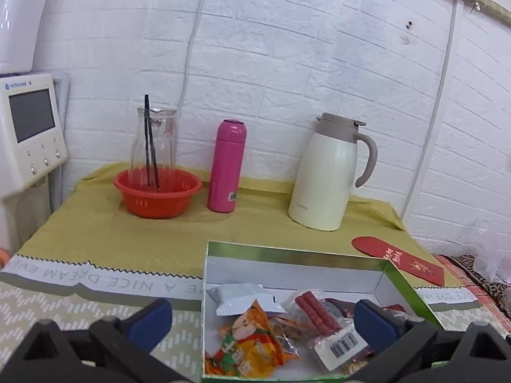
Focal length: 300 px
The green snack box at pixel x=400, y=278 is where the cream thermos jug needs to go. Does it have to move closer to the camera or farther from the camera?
closer
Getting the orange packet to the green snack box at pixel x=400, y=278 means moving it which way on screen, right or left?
right
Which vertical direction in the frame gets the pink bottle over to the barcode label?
down
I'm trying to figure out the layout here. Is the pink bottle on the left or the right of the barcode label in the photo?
left
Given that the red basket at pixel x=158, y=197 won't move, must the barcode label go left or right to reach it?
left
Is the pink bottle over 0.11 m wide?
no
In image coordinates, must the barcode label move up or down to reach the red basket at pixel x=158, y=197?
up
